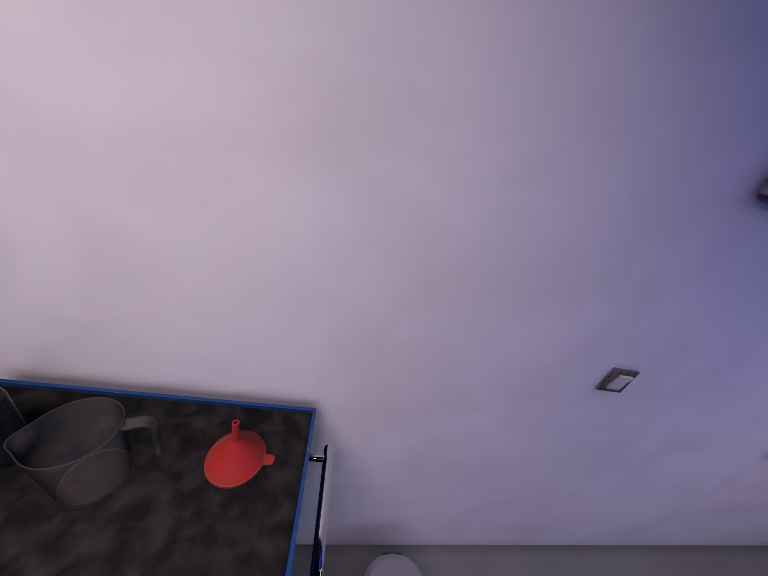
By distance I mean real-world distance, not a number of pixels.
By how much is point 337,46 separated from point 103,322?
2.227 ft

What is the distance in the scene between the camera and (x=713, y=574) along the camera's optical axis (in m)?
1.522

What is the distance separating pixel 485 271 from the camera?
56.8 centimetres

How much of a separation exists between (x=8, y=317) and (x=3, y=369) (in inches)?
6.66

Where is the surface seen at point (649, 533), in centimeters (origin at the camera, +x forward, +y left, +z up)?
(146.8, -142.5, -131.8)

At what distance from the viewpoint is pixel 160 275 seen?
0.520 m

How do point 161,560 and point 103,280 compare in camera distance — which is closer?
point 161,560

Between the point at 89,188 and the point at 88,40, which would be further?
the point at 89,188

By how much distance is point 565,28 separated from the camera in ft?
1.244

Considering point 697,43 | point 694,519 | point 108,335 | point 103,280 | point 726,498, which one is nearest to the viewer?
point 697,43

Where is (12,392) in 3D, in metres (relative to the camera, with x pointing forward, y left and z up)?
(0.584, 0.793, -0.223)

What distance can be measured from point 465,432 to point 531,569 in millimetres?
1137

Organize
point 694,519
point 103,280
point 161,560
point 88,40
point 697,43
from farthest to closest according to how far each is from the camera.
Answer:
point 694,519 → point 103,280 → point 161,560 → point 697,43 → point 88,40

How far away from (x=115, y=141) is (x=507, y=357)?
0.871m

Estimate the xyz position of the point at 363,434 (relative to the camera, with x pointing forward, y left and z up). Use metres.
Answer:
(0.826, 0.062, -0.442)

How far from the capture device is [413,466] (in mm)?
941

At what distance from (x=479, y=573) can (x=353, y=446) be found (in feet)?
3.544

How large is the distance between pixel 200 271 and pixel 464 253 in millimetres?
512

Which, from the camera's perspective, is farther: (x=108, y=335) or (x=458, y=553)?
(x=458, y=553)

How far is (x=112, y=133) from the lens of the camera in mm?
402

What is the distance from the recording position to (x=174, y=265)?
1.681 feet

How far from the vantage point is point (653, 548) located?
1.561 metres

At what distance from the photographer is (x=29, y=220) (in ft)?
1.491
